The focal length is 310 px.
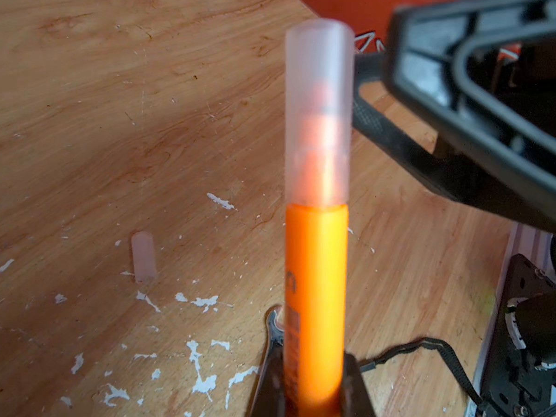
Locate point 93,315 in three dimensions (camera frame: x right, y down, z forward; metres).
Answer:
(-0.131, 0.071, 0.241)

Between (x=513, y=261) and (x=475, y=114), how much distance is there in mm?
432

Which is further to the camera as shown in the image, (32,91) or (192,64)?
(192,64)

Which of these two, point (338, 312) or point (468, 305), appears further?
point (468, 305)

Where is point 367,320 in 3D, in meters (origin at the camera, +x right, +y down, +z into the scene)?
(0.087, 0.099, 0.296)

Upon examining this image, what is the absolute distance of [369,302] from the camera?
306 mm

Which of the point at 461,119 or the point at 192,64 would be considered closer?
the point at 461,119

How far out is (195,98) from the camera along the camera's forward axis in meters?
0.36

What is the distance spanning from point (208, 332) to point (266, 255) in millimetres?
79

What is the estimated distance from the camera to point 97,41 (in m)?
0.36

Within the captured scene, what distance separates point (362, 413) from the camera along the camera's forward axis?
69mm

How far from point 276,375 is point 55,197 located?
0.27m

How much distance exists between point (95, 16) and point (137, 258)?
0.29m

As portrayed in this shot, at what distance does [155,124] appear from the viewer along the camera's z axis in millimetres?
332

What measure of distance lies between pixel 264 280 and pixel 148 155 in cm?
15.8

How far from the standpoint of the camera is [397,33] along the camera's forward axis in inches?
2.32

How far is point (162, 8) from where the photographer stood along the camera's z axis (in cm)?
42.0

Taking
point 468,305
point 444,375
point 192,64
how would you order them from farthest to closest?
point 192,64 > point 468,305 > point 444,375

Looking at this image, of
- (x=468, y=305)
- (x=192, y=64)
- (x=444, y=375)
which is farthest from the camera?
(x=192, y=64)

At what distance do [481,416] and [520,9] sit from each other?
1.161 feet

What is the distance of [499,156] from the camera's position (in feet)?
0.20

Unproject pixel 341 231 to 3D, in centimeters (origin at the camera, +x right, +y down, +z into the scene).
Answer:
(1.5, 0.5, 7.0)

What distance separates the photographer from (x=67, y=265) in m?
0.25
